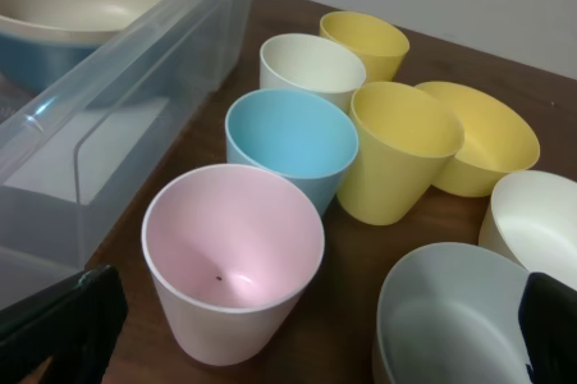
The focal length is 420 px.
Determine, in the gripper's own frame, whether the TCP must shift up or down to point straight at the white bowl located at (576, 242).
It's down.

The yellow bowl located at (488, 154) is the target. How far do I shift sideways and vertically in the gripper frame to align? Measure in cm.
Move 16.3 cm right and 9.6 cm down.

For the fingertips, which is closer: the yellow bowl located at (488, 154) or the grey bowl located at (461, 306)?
The nearer one: the grey bowl.

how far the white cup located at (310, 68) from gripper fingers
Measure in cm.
My estimate: 25.5 cm.

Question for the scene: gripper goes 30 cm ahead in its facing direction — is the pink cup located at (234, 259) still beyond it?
No.

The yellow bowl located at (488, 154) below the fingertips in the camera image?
No.

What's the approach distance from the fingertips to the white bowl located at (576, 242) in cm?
Looks like 19.6 cm.

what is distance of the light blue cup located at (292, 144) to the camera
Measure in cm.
About 27.8 cm.

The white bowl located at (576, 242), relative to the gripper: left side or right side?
Looks like right.

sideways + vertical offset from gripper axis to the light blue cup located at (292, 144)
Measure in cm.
Shift 1.7 cm left and 3.9 cm down.

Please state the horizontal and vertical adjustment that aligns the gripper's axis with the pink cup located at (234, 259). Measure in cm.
It's 4.8 cm left and 8.7 cm down in the gripper's frame.

